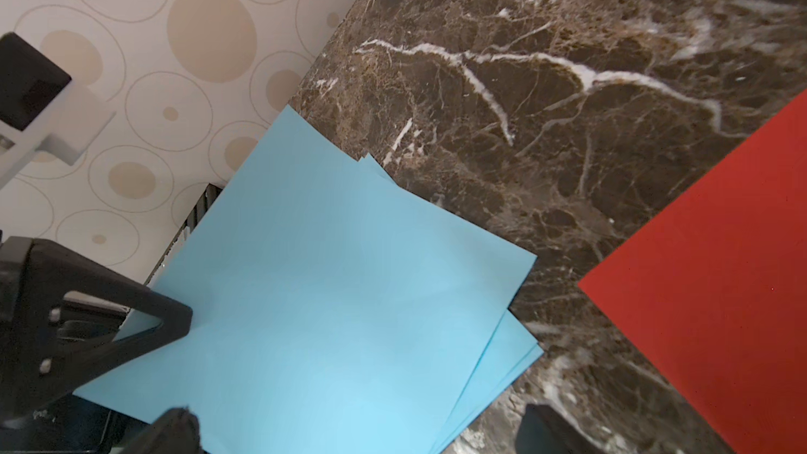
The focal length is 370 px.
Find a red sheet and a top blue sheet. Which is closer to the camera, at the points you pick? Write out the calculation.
Red sheet: pixel (742, 288), depth ≈ 12.4 cm
Top blue sheet: pixel (347, 292), depth ≈ 23.7 cm
Comparison: 12.4 < 23.7
Answer: red sheet
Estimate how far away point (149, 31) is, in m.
0.431
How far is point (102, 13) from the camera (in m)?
0.408
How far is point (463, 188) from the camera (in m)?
0.222
